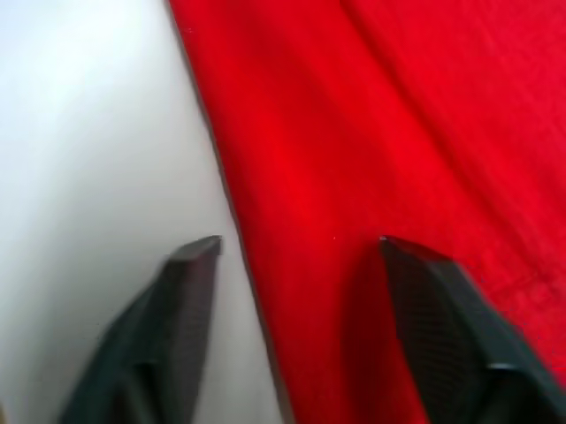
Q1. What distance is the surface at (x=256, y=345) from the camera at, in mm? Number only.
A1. 94

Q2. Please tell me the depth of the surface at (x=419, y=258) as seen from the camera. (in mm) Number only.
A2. 77

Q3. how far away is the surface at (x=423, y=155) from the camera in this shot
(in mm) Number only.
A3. 116

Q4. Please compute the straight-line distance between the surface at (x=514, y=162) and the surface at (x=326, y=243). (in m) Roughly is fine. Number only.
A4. 0.07

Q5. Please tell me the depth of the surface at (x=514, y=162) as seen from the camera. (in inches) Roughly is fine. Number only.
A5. 4

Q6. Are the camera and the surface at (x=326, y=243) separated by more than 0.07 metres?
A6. Yes

